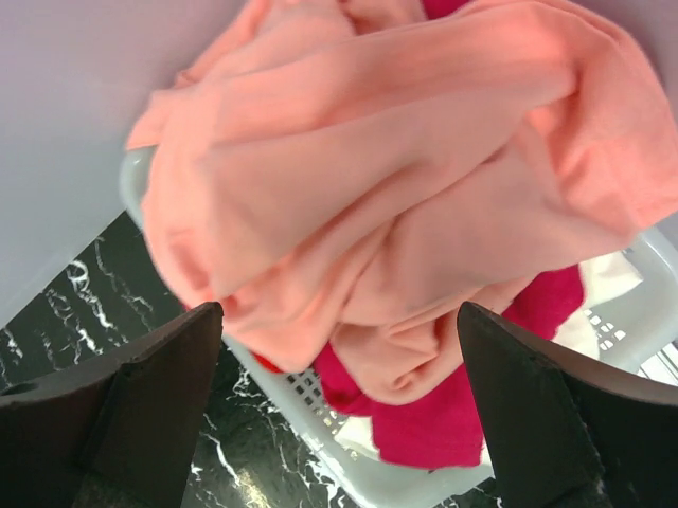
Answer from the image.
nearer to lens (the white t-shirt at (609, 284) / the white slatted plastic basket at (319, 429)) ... The white t-shirt.
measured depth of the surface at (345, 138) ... 164 millimeters.
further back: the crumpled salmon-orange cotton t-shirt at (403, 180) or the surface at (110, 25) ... The surface at (110, 25).
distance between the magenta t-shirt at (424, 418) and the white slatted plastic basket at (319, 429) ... 110 millimeters.
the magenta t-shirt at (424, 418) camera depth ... 214 millimeters.
